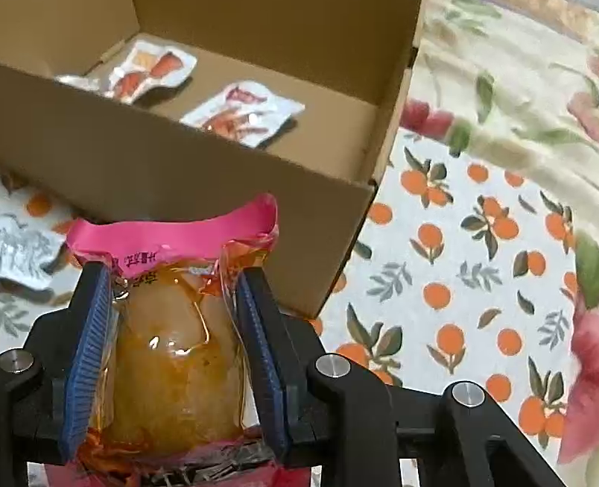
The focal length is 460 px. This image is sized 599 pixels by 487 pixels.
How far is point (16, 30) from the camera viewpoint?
28.5 cm

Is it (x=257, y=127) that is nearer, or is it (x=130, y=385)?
(x=130, y=385)

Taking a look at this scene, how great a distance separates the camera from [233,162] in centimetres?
19.6

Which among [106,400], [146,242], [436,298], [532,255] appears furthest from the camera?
[532,255]

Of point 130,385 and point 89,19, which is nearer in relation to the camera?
point 130,385

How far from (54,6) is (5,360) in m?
0.366

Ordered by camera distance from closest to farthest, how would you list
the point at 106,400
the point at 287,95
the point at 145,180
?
1. the point at 106,400
2. the point at 145,180
3. the point at 287,95

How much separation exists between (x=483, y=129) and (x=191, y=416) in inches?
17.69

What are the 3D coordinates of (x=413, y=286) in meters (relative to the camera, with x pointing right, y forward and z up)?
(0.080, 0.314, -0.031)

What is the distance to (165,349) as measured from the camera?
0.108 meters

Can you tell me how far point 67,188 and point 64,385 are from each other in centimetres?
24.3

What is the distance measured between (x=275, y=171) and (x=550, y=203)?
308mm

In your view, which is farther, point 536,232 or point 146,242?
point 536,232

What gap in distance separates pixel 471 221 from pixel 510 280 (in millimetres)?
60

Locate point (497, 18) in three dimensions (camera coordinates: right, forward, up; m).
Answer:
(0.357, 0.656, 0.344)

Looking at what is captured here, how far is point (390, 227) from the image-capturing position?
33.9cm

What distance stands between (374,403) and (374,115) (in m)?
0.360

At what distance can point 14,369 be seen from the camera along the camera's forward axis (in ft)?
0.230

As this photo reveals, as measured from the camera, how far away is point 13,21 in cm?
27.9

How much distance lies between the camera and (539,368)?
288 millimetres

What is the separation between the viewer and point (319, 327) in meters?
0.284

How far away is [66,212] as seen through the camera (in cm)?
29.5

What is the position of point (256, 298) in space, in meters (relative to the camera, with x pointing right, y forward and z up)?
(-0.010, 0.108, -0.013)
